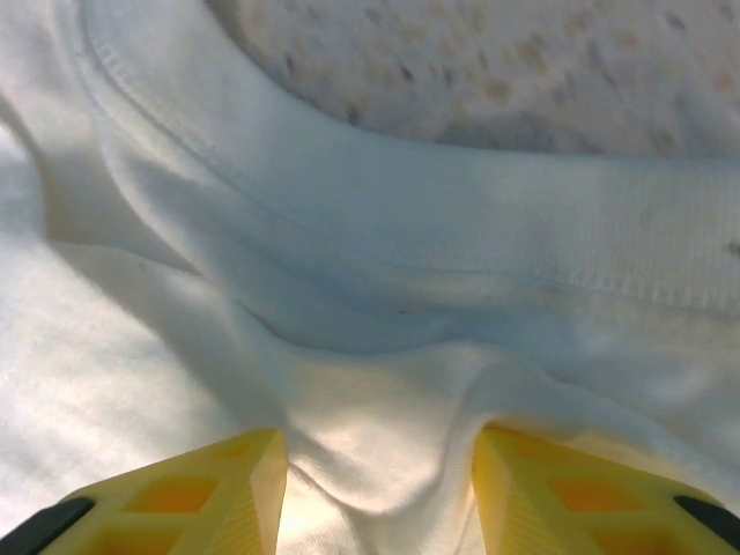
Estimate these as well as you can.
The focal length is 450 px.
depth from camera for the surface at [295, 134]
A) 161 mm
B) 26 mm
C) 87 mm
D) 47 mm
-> C
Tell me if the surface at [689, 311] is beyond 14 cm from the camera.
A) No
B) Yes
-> A
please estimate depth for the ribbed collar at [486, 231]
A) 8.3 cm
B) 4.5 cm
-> A
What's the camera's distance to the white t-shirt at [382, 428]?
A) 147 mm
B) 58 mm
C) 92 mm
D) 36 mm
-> C
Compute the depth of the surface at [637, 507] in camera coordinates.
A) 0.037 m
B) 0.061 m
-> B
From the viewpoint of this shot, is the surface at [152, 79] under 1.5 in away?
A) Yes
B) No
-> B
